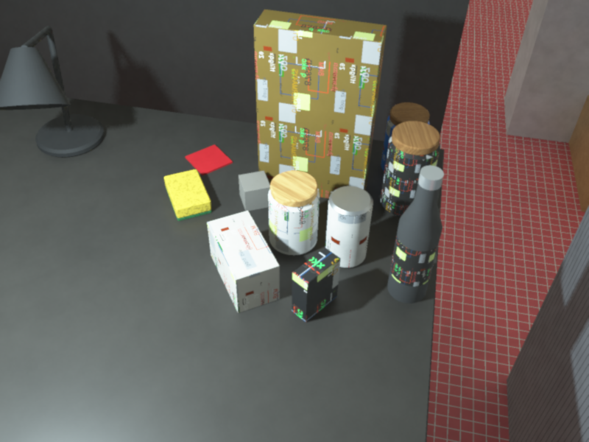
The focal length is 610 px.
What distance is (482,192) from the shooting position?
2258mm

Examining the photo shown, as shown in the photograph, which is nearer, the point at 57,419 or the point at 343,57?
the point at 57,419

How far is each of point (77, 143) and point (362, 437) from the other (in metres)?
0.770

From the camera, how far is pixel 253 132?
4.055ft

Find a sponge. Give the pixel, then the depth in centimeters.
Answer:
(188, 194), 105.4 centimeters

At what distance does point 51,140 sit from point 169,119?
235 mm

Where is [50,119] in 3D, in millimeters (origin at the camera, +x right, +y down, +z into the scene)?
(-503, -209, 1259)

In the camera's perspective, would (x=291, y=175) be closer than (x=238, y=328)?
No

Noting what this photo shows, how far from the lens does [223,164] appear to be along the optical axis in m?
1.155

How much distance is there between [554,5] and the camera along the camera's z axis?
2130 mm

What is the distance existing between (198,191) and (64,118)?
34.1cm

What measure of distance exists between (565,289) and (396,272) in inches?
23.45

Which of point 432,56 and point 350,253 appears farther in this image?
point 432,56

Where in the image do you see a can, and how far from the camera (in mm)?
(349,225), 905 mm

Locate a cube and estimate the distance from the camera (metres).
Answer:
(254, 190), 1.040 metres

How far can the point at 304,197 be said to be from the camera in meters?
0.914

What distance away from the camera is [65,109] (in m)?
1.179

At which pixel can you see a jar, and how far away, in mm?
(293, 212), 921 mm

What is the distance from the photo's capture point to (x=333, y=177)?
1.059m

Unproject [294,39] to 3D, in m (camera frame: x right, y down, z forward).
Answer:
(-0.001, -0.267, 0.900)

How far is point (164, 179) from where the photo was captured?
3.569 feet
